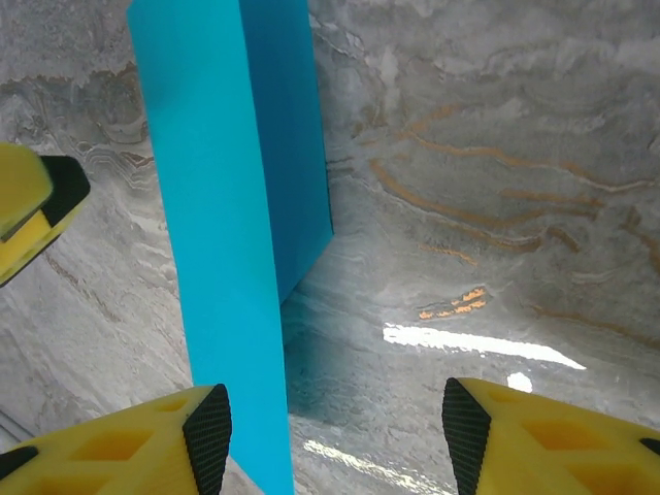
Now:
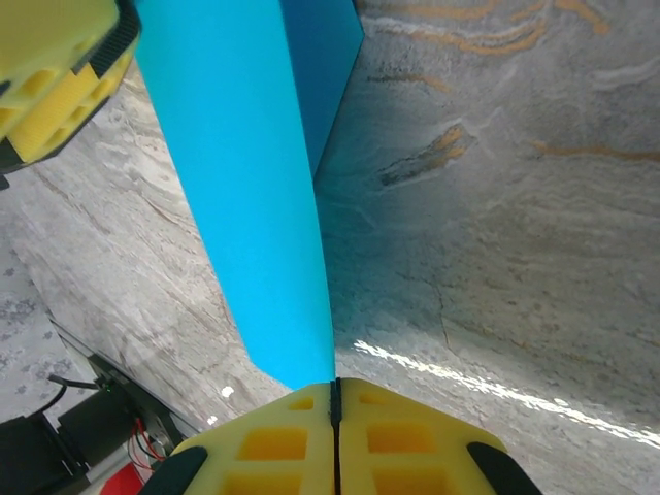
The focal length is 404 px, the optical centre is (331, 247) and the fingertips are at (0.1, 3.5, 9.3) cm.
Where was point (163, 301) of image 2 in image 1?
[165, 391]
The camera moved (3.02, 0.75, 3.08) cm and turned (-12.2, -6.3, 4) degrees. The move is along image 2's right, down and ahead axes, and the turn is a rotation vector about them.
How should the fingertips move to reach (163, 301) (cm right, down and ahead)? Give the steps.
In image 1: (165, 391)
Lens distortion: small
Corrected for the turn = (165, 391) rotated by (12.2, 6.3, -4) degrees = (229, 305)
Shift in x = 229 - 163 = 66 px
Pixels from centre = 229 - 331 = -102 px
Depth = (focal length × move right - pixels from centre × move ahead) / shift = (404 × 3.02 - (-102) × 3.08) / 66 = (1220.08 - (-314.16)) / 66 = 1534.24 / 66 = 23.2 cm
Right of the camera = (x - centre x) × depth / focal length = (163 - 331) × 23.2 / 404 = -9.6 cm
Down from the camera = (y - centre y) × depth / focal length = (301 - 247) × 23.2 / 404 = 3.1 cm
Offset = (right, down, depth) - fingertips = (-9.6, 3.1, 23.2) - (0.1, 3.5, 9.3) = (-9.7, -0.4, 13.9) cm
Between the fingers? no
